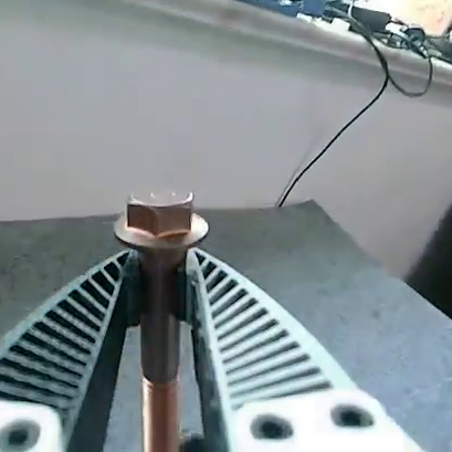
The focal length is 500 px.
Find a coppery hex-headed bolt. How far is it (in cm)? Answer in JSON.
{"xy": [163, 214], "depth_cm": 11.5}
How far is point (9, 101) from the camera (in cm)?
44.4
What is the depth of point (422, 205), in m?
1.028
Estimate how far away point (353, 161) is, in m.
0.803
